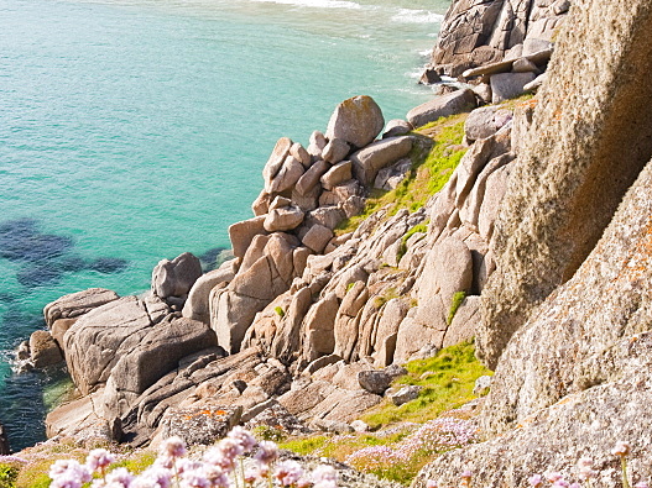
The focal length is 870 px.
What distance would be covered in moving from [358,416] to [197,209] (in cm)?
3613

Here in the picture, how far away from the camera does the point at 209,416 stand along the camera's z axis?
24.8 metres

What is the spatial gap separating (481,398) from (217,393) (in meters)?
14.9

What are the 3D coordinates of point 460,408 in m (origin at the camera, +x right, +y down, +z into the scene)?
(3.29, 4.07, 21.76)

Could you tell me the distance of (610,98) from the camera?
673 inches

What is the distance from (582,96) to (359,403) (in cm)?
1274

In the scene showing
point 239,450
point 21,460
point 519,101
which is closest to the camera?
point 239,450

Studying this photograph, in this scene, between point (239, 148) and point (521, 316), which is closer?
point (521, 316)

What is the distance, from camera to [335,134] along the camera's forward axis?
4555 centimetres

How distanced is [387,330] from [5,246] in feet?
108

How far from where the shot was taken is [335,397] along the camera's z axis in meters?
28.7

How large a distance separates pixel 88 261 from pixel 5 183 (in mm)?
15863

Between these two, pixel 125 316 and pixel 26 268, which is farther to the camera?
pixel 26 268

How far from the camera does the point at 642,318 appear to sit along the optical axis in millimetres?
15146

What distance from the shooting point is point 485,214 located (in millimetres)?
29377

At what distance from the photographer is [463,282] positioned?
28862 millimetres

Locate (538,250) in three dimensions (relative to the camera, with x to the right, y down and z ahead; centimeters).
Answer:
(462, 15, 1962)

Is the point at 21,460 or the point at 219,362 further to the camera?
the point at 219,362

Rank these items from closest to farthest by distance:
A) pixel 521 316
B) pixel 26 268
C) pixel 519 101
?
pixel 521 316 → pixel 519 101 → pixel 26 268

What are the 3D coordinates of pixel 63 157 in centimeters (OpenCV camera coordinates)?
(-2131, -707, 6886)

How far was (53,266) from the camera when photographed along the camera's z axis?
51.8m

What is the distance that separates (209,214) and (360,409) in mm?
34140

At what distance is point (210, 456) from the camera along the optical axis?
5.87 meters
